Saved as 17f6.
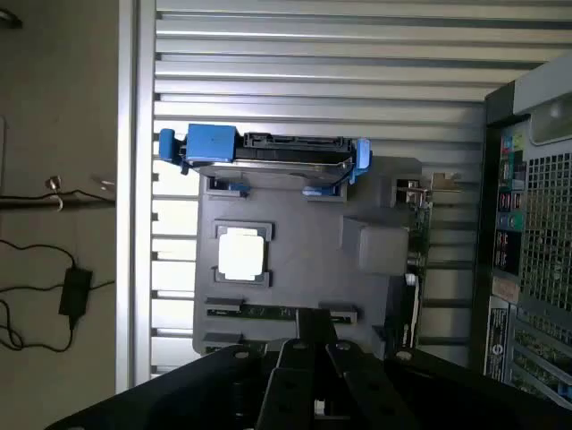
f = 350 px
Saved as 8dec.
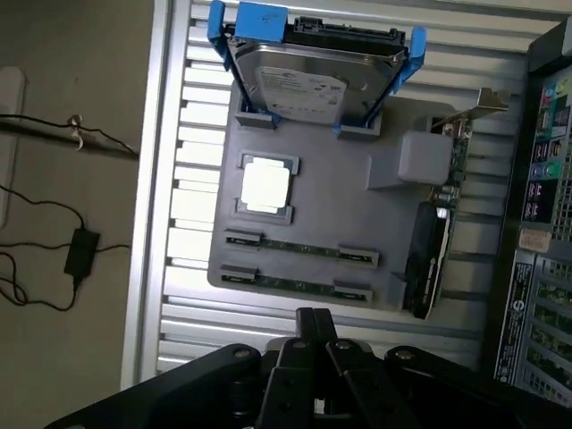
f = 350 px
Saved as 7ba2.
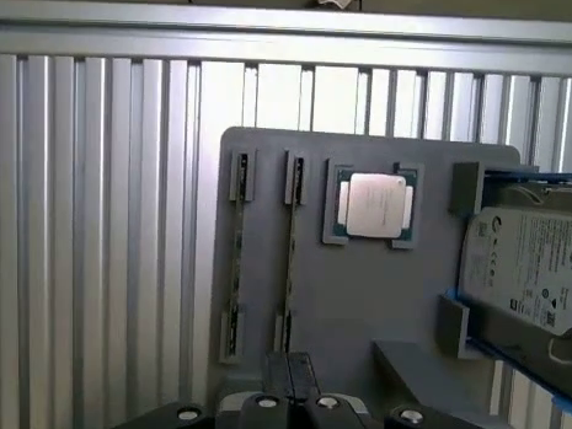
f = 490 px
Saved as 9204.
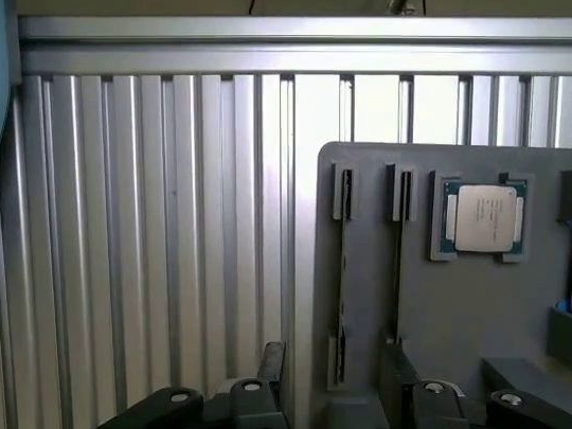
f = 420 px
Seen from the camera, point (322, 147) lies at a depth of 28 cm.
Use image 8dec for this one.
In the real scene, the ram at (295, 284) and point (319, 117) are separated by 16 cm, point to point.
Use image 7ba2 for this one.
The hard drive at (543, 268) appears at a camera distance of 26 cm.
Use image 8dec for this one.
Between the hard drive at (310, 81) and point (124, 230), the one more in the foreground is the hard drive at (310, 81).
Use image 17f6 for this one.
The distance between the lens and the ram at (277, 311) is 34 cm.
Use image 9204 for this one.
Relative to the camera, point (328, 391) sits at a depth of 28 cm.
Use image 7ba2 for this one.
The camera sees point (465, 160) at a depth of 35 cm.
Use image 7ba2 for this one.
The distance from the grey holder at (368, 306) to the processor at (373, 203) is 7 cm.
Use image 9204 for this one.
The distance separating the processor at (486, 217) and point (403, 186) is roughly 6 cm.
